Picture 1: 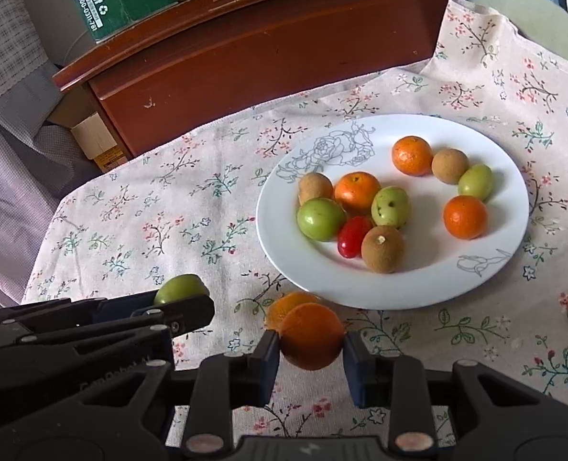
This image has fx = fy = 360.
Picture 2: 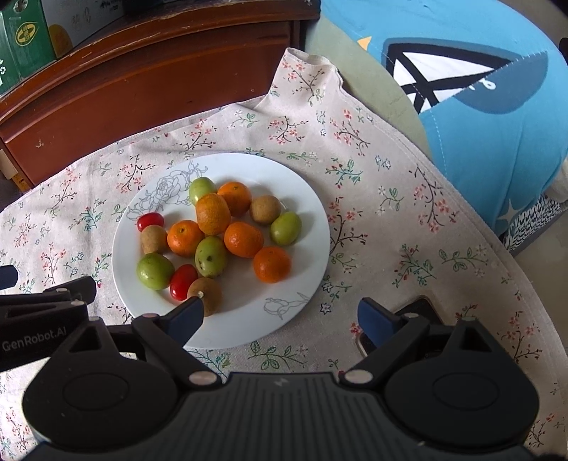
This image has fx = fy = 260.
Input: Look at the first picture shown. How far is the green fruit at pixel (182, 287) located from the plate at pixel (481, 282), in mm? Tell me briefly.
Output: Approximately 168 millimetres.
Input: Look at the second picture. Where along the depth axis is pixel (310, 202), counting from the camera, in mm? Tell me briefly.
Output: Roughly 247 millimetres from the viewpoint.
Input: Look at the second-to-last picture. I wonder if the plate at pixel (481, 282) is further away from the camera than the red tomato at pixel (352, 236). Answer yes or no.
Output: no
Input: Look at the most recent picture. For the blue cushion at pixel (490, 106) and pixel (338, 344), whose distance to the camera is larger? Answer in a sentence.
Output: Pixel (338, 344) is the farther one.
